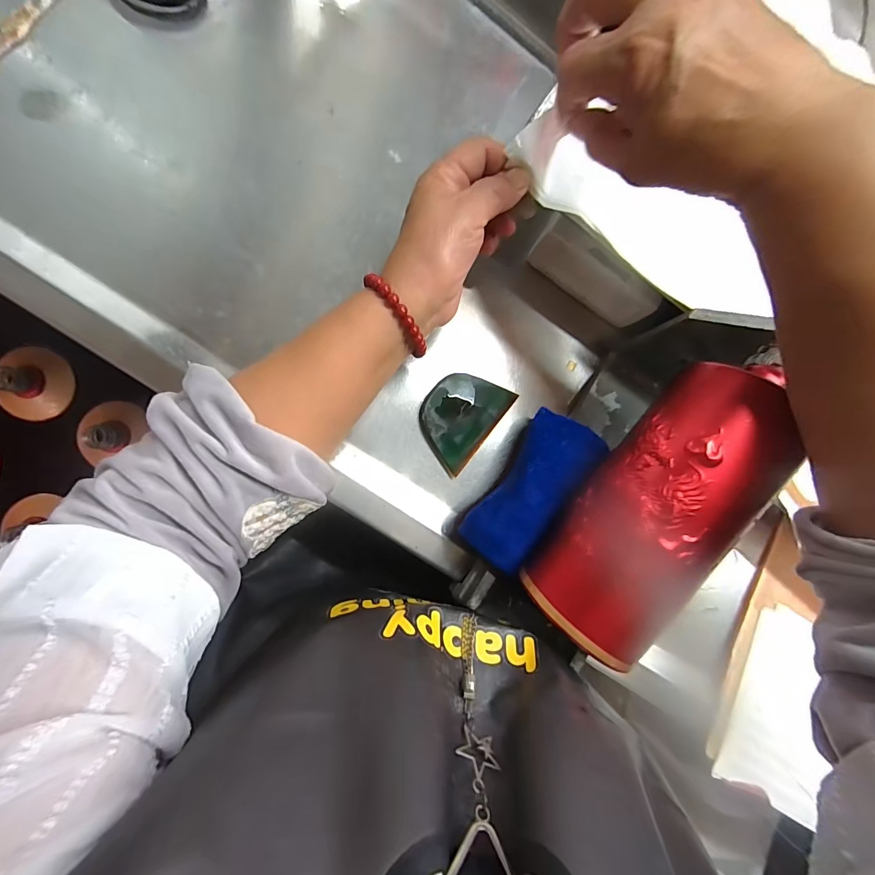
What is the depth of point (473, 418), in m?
0.312
